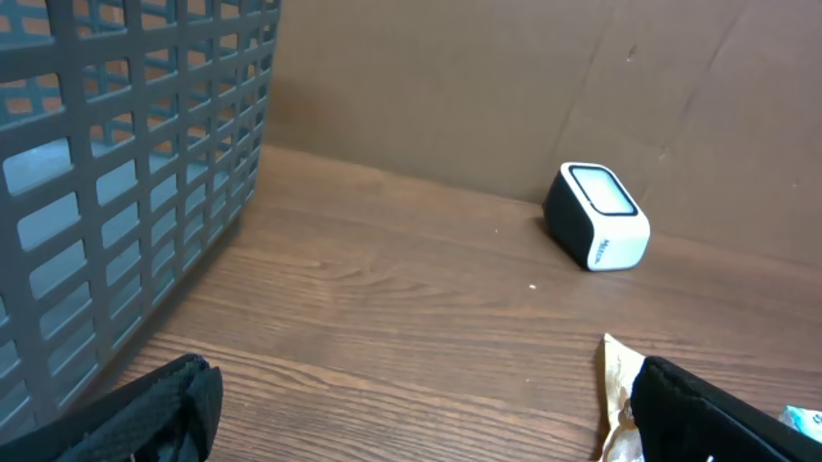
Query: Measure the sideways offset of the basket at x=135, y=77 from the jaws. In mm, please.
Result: It comes to 118 millimeters to the left.
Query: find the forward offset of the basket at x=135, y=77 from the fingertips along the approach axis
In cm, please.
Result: The basket at x=135, y=77: 11.8 centimeters.
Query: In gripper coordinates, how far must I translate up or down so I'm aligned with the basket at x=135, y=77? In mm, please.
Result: Move the gripper 54 millimeters up.
